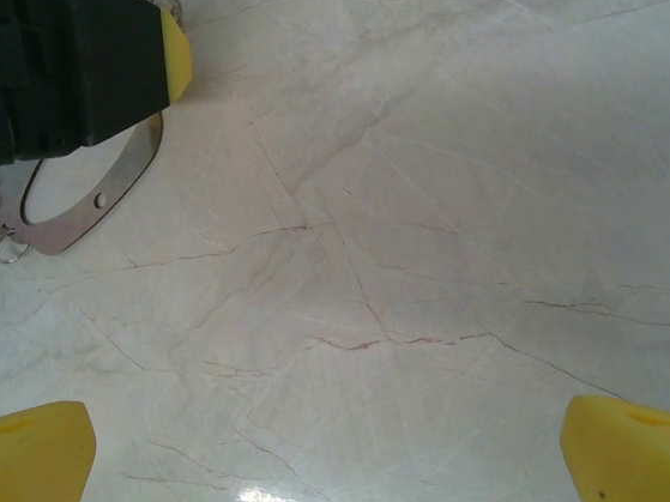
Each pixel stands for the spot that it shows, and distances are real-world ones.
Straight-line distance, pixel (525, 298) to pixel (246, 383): 11.5cm.
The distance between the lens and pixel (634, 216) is 14.8cm.
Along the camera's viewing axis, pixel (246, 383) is 19.7cm out.
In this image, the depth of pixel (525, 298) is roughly 15.7cm.
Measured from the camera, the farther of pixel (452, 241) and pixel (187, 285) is pixel (187, 285).
